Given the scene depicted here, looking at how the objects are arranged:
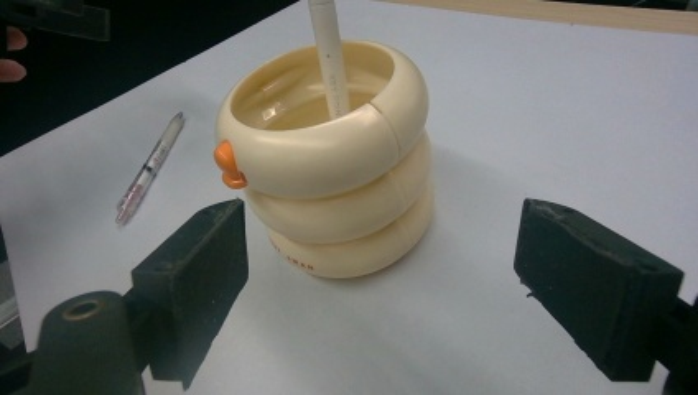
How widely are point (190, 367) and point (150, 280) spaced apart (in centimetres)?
2.0

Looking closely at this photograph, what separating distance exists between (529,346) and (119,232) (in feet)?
0.919

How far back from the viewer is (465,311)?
0.570 ft

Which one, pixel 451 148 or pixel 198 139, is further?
pixel 198 139

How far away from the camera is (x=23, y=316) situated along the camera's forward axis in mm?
231

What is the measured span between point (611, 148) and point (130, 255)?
32.8cm

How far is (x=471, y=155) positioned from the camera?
24.7cm

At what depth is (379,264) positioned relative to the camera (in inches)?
7.25

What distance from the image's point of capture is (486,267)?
187mm

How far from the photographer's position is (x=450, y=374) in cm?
15.6

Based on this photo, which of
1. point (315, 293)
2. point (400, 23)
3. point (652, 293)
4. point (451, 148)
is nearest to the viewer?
point (652, 293)

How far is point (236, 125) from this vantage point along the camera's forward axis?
0.482 feet

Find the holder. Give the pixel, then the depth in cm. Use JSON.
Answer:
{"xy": [330, 155], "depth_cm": 13.3}

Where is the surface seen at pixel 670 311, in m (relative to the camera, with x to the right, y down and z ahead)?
(0.057, 0.020, 0.062)

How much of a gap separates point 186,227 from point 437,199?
17.2cm

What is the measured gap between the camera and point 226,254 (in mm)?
85

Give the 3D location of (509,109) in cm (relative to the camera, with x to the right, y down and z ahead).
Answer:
(12.4, -6.8, 27.2)

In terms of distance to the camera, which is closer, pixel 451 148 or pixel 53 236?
pixel 451 148
